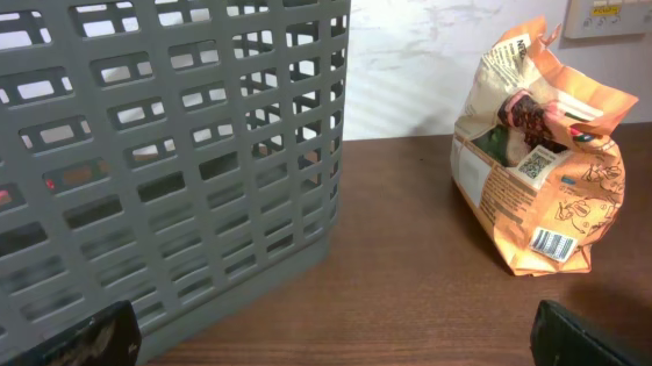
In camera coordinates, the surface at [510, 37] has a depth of 15.3 inches.
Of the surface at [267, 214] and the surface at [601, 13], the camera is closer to the surface at [267, 214].
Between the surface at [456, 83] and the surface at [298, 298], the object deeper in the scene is the surface at [456, 83].
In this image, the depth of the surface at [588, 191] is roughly 11.4 inches.
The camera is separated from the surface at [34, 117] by 6.7 inches.
